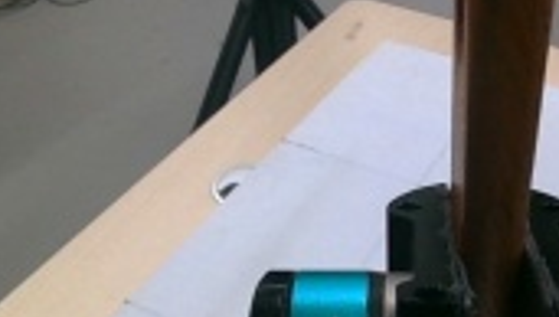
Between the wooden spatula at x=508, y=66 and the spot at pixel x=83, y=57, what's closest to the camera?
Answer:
That's the wooden spatula at x=508, y=66.
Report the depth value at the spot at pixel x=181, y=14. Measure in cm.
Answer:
It's about 216.6 cm away.
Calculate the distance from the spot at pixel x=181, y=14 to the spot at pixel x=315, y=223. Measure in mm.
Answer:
My estimate is 1705 mm.
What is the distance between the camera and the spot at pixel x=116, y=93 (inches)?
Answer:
Somewhere near 74.0 in.
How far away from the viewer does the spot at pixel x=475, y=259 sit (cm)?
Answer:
The camera is 8.5 cm from the spot at pixel x=475, y=259.
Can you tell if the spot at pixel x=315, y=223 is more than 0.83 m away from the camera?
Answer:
No
